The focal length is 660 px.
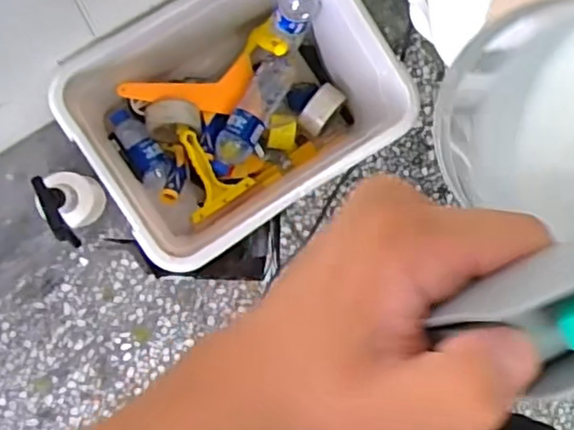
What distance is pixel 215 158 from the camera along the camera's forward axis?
1088mm

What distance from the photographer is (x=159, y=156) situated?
41.33 inches

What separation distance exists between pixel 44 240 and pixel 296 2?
564 millimetres

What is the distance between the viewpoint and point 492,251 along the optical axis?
0.588ft

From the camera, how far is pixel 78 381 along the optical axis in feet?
3.589

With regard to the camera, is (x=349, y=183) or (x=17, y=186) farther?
(x=349, y=183)

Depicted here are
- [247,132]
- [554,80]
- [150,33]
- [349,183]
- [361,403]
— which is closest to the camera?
[361,403]

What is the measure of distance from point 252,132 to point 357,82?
188mm

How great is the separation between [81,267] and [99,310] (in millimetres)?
78

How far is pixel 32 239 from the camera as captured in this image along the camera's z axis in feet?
3.541

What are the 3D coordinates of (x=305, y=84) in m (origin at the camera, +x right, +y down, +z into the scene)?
(0.032, -0.223, 1.131)

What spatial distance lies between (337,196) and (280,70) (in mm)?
245

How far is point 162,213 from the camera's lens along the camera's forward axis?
107.2 cm

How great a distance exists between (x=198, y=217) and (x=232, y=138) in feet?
0.458

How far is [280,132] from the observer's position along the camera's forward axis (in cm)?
112.4

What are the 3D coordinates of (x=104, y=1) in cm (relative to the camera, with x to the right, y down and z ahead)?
(-22.9, -26.8, 83.6)

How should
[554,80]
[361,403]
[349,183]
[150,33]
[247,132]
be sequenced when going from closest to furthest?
[361,403]
[554,80]
[150,33]
[247,132]
[349,183]

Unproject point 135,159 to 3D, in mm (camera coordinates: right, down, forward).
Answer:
(-235, -87, 1034)

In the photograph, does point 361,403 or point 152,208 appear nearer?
point 361,403

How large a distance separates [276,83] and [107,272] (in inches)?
16.60

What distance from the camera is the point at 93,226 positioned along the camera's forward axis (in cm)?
103.4

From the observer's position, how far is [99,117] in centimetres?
99.5

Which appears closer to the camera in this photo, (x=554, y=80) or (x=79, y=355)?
(x=554, y=80)
